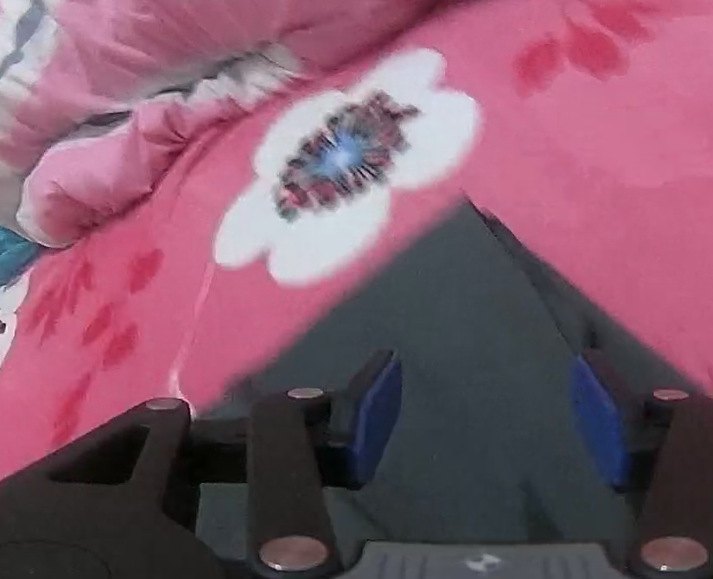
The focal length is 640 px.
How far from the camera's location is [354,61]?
0.51m

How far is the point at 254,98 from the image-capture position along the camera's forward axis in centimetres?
54.5

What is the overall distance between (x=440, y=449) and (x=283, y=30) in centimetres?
39.0

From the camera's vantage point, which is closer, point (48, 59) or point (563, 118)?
point (563, 118)

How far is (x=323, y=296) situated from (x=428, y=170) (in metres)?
0.09

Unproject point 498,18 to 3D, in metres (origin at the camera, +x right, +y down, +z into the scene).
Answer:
(0.098, -0.196, 0.431)

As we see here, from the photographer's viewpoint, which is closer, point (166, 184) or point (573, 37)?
point (573, 37)

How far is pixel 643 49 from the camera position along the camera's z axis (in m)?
0.32

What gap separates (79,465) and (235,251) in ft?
1.10

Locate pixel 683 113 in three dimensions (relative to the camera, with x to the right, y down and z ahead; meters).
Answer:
(0.152, -0.083, 0.268)

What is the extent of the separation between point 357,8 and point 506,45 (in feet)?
0.46

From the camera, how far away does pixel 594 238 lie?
10.00 inches

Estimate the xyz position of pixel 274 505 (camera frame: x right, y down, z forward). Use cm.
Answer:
(-1.0, 2.5, 7.3)

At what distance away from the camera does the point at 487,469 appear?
8.25 inches

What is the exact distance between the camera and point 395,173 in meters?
0.37

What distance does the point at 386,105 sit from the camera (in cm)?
43.0

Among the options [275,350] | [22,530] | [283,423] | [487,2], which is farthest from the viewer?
[487,2]

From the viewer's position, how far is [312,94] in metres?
0.51

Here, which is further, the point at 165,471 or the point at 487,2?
the point at 487,2

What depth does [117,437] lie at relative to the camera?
9.0 centimetres

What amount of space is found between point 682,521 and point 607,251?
7.90 inches

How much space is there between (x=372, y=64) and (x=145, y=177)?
236 mm

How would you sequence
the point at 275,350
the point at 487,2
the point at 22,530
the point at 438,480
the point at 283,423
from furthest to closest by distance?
1. the point at 487,2
2. the point at 275,350
3. the point at 438,480
4. the point at 283,423
5. the point at 22,530
